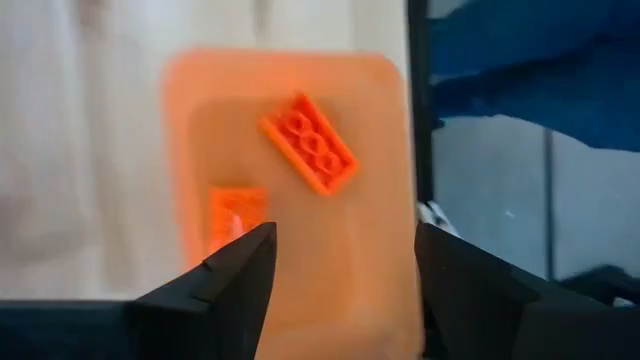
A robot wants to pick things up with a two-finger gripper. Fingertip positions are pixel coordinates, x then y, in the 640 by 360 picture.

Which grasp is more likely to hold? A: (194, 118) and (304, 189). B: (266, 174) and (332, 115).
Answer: B

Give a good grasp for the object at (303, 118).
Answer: [[273, 173], [332, 125]]

